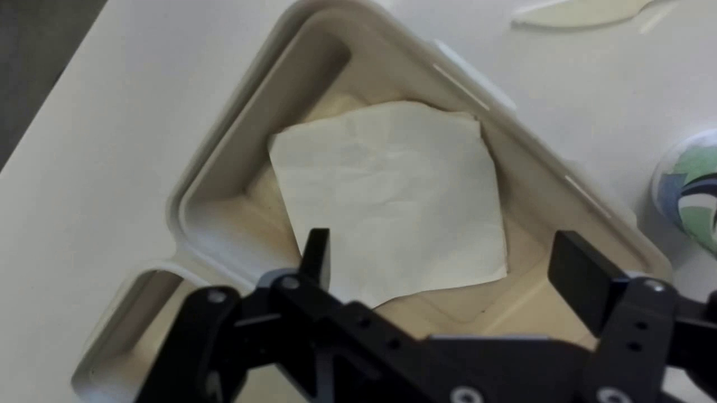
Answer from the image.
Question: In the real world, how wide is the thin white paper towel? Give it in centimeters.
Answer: 12.2 centimeters

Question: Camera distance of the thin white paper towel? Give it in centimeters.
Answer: 23.3 centimeters

